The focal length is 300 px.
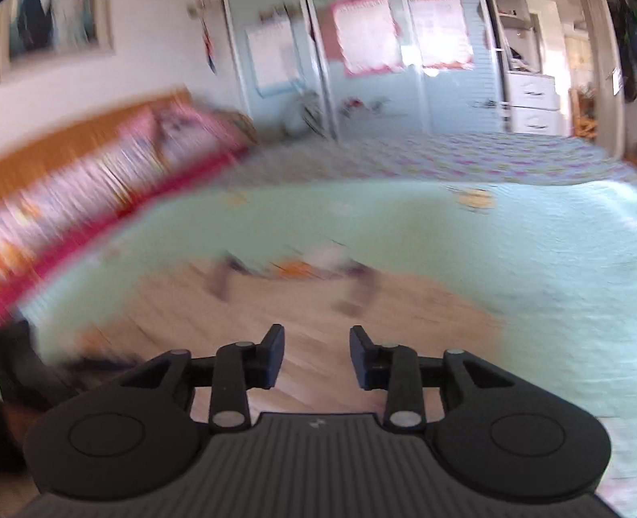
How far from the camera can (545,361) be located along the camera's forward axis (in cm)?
18.1

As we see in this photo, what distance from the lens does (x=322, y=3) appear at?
1587 millimetres

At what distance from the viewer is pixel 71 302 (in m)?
0.44

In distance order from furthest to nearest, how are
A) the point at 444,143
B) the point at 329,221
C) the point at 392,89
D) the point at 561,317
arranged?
1. the point at 392,89
2. the point at 444,143
3. the point at 329,221
4. the point at 561,317

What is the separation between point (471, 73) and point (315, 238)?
1925 millimetres

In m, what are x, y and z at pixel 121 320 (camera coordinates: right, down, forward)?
(-0.269, 0.083, 0.341)

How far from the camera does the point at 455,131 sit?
180.3cm

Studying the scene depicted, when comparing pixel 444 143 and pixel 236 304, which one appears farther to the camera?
pixel 444 143

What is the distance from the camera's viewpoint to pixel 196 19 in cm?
157.5

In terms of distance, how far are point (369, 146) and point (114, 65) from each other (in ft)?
5.03

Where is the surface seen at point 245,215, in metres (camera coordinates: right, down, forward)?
(-0.149, -0.089, 0.602)

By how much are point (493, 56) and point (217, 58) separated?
6.570 feet

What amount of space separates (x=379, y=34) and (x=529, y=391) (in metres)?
2.24

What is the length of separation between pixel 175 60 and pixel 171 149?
43.34 inches

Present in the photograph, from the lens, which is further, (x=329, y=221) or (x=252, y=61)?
(x=252, y=61)

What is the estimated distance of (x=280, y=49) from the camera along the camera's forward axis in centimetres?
190.5

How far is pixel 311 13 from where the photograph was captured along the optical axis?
1.66 metres

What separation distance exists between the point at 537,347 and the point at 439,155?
684mm

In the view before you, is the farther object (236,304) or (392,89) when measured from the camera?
(392,89)

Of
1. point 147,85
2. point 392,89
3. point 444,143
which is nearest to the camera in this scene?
point 444,143

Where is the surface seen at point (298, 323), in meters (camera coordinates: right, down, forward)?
(-0.019, 0.062, 0.284)

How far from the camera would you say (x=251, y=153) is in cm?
142.1

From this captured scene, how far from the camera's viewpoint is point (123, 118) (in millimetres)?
1166
